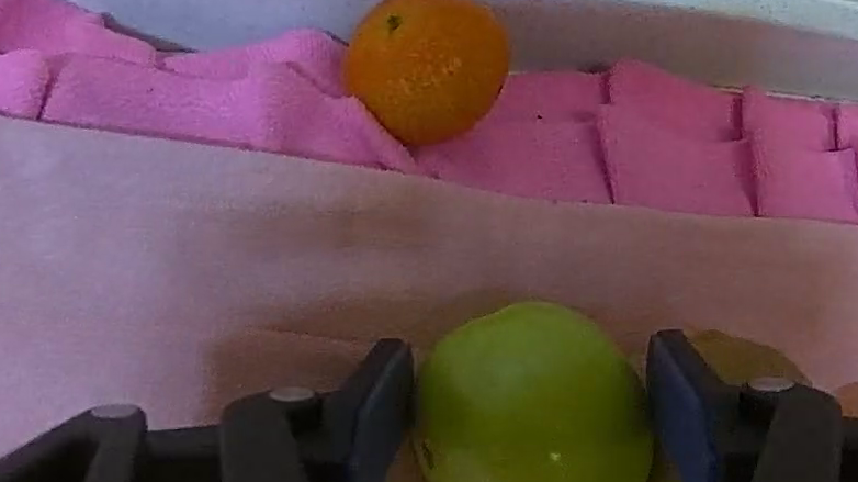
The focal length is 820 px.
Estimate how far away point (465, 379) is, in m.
0.137
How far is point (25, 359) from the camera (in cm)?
13.0
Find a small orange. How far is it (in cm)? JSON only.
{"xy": [425, 62], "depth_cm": 19.5}
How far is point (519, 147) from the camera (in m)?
0.219
